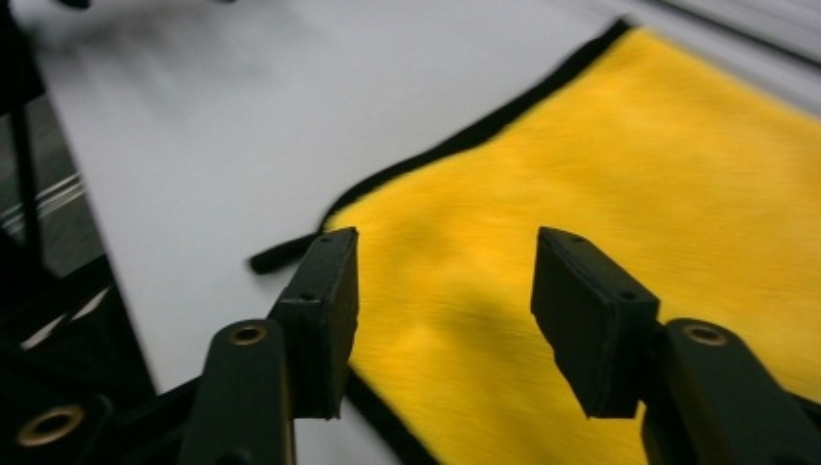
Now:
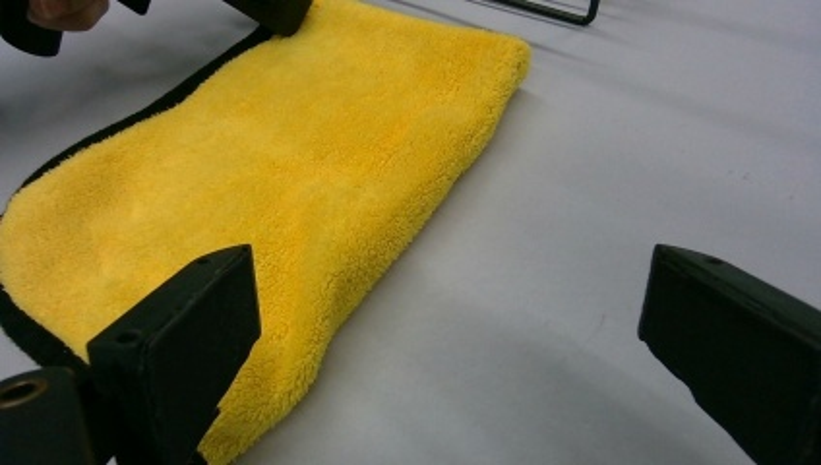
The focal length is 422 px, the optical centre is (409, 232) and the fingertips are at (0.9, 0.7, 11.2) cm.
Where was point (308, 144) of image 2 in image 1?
[664, 249]
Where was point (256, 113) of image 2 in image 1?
[589, 184]
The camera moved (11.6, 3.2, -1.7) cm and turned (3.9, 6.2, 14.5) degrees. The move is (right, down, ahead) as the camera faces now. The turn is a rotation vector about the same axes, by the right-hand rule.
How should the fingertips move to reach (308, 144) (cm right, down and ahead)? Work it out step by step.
Same point in image 1: (664, 249)
Lens distortion: small
Without the rotation = (664, 249) rotated by (-3.9, -6.2, -14.5) degrees = (606, 220)
Shift in x = 606 - 308 = 298 px
Pixels from centre = 606 - 409 = 197 px
Depth = (focal length * move right - pixels from centre * move ahead) / shift = (422 * 11.6 - 197 * (-1.7)) / 298 = (4895.2 - (-334.9)) / 298 = 5230.1 / 298 = 17.6 cm
Right of the camera = (x - centre x) * depth / focal length = (308 - 409) * 17.6 / 422 = -4.2 cm
Down from the camera = (y - centre y) * depth / focal length = (144 - 232) * 17.6 / 422 = -3.7 cm
Offset = (right, down, depth) - fingertips = (-4.2, -3.7, 17.6) - (0.9, 0.7, 11.2) = (-5.1, -4.4, 6.4) cm
If I closed now, would that point be between the fingertips? no
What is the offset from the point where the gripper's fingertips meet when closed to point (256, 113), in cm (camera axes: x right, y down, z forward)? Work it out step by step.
Same point in image 1: (589, 184)
Lens distortion: small
Without the rotation = (589, 184) rotated by (-3.9, -6.2, -14.5) degrees = (523, 178)
Shift in x = 523 - 256 = 267 px
Pixels from centre = 523 - 409 = 114 px
Depth = (focal length * move right - pixels from centre * move ahead) / shift = (422 * 11.6 - 114 * (-1.7)) / 267 = (4895.2 - (-193.8)) / 267 = 5089 / 267 = 19.1 cm
Right of the camera = (x - centre x) * depth / focal length = (256 - 409) * 19.1 / 422 = -6.9 cm
Down from the camera = (y - centre y) * depth / focal length = (113 - 232) * 19.1 / 422 = -5.4 cm
Offset = (right, down, depth) - fingertips = (-6.9, -5.4, 19.1) - (0.9, 0.7, 11.2) = (-7.8, -6.1, 7.9) cm
If I closed now, would that point be between the fingertips? no
